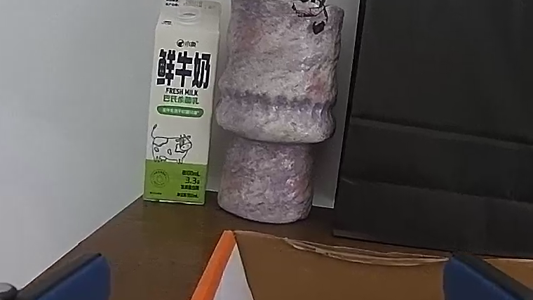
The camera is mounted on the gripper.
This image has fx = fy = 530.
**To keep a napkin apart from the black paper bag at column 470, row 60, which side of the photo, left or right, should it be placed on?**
left

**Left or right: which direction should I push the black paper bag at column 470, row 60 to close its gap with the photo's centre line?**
left

